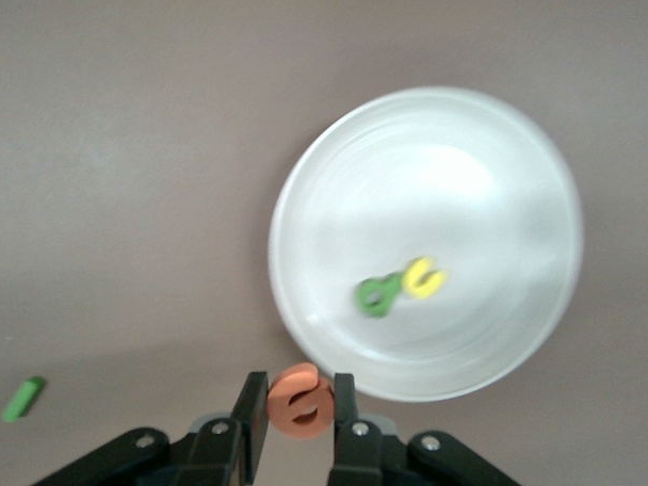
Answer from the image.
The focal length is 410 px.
I need the actual distance from the spot at (351, 159) to the spot at (631, 409), not the on-screen one. That's roughly 11.3 in.
Give the 3D distance separating the spot at (475, 437) and the spot at (419, 481). I get 9.3 in.
distance from camera to the spot at (475, 437)? Maybe 12.0 in.
